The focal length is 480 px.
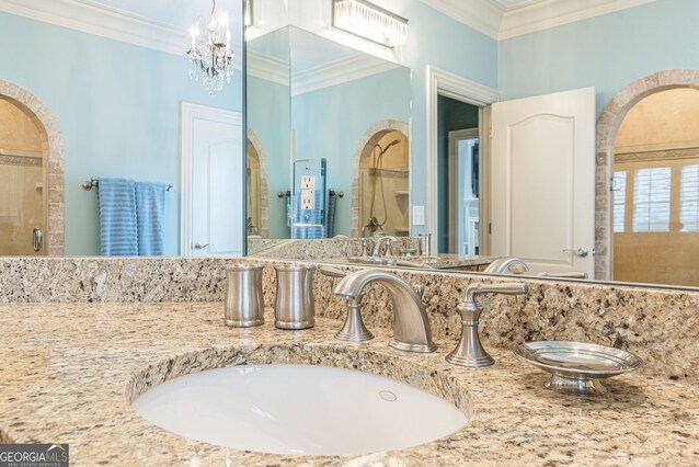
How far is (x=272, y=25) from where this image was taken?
172cm

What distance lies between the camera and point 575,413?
62cm

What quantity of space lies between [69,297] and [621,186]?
1.53 meters

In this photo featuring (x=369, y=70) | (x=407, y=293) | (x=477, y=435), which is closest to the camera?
(x=477, y=435)

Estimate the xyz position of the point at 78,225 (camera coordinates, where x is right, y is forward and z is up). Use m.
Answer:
(-1.00, 1.78, 0.03)

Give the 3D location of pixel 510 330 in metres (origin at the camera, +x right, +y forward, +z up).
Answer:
(0.31, 0.92, -0.18)

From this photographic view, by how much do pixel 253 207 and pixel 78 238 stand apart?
636 mm

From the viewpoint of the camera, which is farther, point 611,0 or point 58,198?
point 58,198

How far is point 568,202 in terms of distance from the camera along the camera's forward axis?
86 centimetres

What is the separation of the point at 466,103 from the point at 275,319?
66 cm

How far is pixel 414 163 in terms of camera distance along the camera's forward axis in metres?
1.13

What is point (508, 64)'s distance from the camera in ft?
3.08

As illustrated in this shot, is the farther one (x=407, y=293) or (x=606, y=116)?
(x=407, y=293)

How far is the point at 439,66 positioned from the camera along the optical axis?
111cm

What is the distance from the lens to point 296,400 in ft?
3.13

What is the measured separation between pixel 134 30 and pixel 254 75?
479 millimetres

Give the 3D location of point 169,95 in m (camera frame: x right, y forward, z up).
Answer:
(-0.71, 1.90, 0.54)

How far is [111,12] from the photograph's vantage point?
5.74 ft

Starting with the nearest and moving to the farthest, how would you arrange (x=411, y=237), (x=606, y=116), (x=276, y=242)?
(x=606, y=116), (x=411, y=237), (x=276, y=242)

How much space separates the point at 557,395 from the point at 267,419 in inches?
20.4

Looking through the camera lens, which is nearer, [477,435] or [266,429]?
[477,435]

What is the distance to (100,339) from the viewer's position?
104cm

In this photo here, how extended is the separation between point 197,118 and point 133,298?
0.78 metres
